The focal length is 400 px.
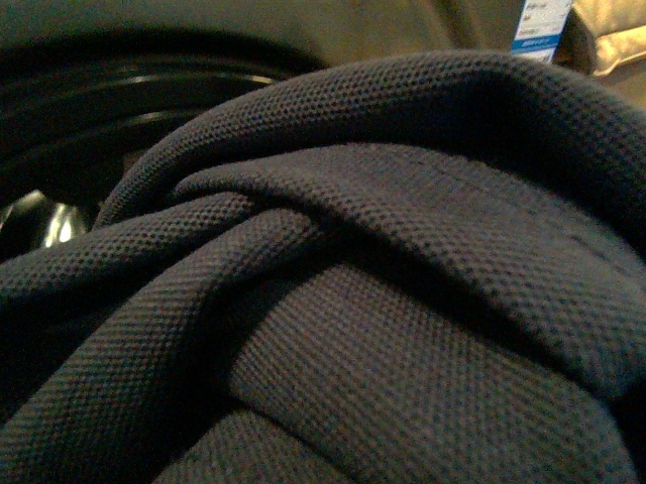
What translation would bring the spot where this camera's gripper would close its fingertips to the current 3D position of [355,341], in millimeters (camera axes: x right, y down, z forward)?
(-6, -6, -46)

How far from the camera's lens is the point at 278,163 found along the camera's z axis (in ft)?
0.204

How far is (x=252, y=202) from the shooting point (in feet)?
0.206

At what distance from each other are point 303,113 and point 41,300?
5.1 centimetres

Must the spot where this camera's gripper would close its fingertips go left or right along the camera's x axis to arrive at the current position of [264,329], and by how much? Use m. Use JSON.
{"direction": "left", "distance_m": 0.019}

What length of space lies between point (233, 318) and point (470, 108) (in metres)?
0.048

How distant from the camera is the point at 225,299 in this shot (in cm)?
6.0

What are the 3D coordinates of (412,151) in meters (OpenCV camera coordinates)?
(0.013, -0.014, 0.060)

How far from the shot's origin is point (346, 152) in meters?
0.061

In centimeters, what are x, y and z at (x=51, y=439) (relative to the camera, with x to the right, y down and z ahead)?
(-3.8, 2.7, 5.7)

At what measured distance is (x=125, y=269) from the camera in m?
0.064

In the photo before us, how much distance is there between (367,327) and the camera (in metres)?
0.057

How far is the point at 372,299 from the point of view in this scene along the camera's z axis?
0.059 meters

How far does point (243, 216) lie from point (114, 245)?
0.021 m

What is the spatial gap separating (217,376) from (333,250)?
2.6 centimetres

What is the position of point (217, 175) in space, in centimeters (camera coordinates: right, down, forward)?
(-1.7, -1.2, 6.6)

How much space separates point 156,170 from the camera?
0.241ft

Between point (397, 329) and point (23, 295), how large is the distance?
57 mm

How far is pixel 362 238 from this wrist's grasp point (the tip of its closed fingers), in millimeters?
48

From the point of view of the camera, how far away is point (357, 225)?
0.056m

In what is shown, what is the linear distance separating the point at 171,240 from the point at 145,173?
0.062ft
